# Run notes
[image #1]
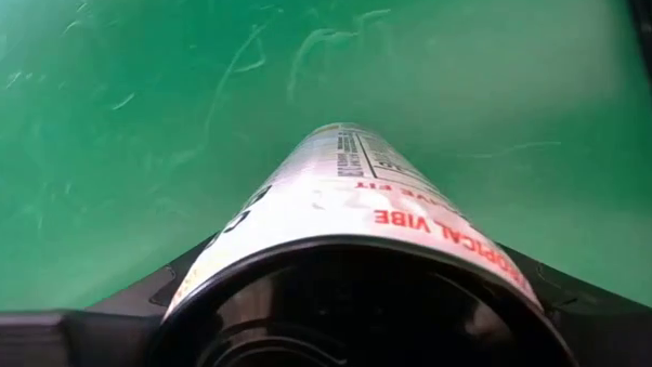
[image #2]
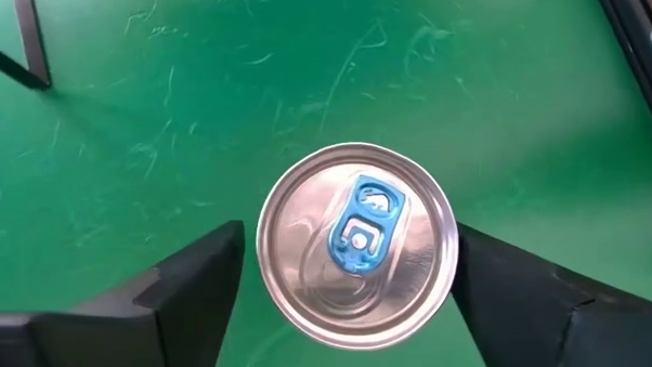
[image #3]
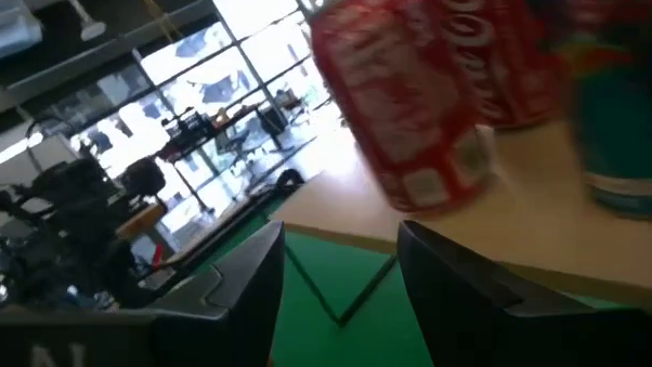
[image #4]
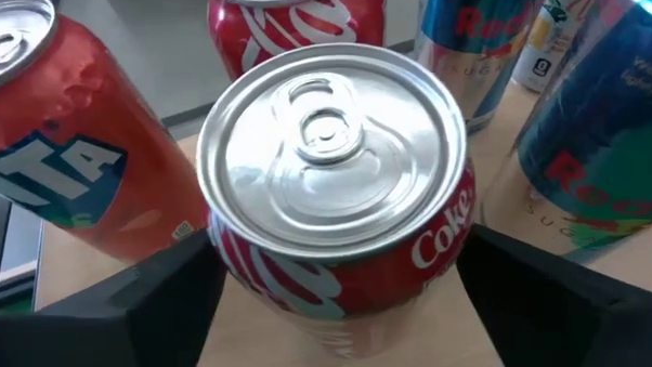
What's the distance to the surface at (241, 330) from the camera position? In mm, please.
176 mm.

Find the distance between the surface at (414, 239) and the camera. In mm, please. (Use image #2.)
93 mm.

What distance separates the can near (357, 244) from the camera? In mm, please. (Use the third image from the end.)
93 mm.

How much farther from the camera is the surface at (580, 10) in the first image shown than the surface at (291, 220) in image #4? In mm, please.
106 mm.

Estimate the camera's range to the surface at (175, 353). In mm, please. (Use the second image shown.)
64 mm.

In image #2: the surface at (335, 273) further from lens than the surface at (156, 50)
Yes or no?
No.

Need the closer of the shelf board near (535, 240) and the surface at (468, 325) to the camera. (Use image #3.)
The surface at (468, 325).

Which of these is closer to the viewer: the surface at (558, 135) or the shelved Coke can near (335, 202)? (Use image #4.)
The shelved Coke can near (335, 202).

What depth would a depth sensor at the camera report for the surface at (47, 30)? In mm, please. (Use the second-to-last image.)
3041 mm.

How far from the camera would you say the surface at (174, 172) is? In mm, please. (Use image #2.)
221 mm.

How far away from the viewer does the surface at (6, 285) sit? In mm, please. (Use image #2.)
200 mm.

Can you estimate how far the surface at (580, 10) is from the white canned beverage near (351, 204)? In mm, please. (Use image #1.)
175 mm.

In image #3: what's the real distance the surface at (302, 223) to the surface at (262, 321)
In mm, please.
190 mm.

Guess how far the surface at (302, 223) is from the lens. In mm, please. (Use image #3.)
267 mm.

